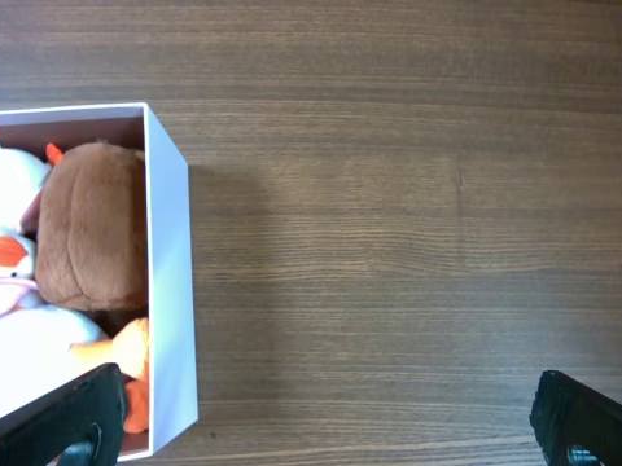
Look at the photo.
The forward distance from the fingertips along the tool axis to the brown toy located at (x=91, y=263) is thirteen centimetres.
The side-to-side move that centers the gripper on the brown toy located at (x=91, y=263) is fourteen centimetres to the left.
